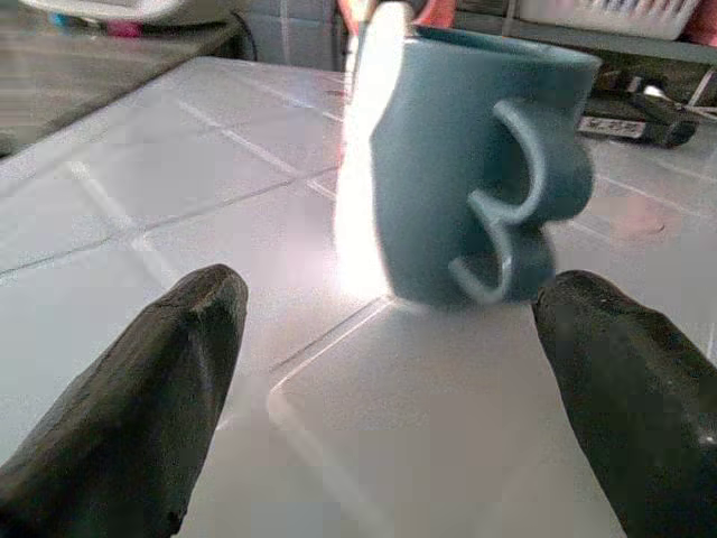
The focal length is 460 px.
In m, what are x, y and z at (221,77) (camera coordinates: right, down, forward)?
(-0.143, -0.196, 0.476)

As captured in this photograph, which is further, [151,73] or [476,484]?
[151,73]

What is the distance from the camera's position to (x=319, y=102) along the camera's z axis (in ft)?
1.421

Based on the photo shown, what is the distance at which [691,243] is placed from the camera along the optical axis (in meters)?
0.249

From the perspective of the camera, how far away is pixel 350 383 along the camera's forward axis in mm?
135

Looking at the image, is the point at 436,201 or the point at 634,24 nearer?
the point at 436,201

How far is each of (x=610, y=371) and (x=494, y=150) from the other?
67mm

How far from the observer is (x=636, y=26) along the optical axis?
0.560 metres

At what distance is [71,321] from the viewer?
0.474 ft

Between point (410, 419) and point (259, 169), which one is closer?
point (410, 419)

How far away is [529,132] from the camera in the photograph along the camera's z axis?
10.9 cm

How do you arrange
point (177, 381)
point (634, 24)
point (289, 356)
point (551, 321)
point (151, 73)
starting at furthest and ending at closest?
point (634, 24)
point (151, 73)
point (289, 356)
point (551, 321)
point (177, 381)

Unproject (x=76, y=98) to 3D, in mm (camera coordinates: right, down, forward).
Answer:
(-217, -129, 350)

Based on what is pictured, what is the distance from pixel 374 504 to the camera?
0.103 meters

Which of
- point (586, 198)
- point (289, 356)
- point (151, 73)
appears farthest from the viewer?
point (151, 73)

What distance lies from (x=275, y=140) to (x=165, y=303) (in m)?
0.263

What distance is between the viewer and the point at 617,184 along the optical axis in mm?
322

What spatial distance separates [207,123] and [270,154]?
0.075 m

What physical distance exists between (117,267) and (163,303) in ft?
0.369

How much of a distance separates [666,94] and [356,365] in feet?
1.788

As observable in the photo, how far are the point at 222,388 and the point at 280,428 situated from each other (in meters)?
0.036

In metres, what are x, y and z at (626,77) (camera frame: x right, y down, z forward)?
(0.325, -0.225, 0.541)

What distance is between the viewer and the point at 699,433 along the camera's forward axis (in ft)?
0.184
